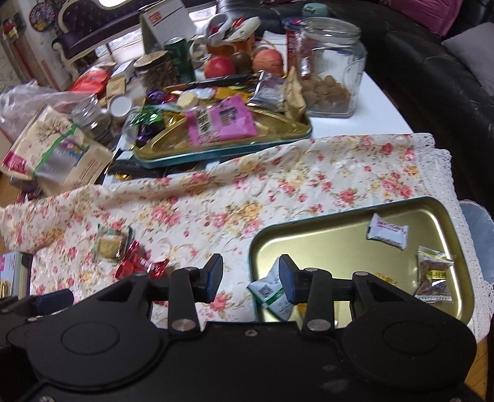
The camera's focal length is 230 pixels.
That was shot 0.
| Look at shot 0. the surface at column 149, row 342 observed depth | 4.6 cm |
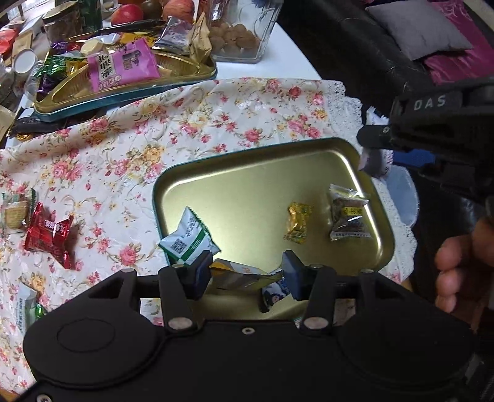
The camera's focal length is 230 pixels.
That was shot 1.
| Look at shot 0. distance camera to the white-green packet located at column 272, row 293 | 23.5 cm |
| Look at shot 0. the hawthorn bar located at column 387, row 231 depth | 27.5 cm |
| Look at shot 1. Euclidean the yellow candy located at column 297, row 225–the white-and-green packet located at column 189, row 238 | 14.2 cm |
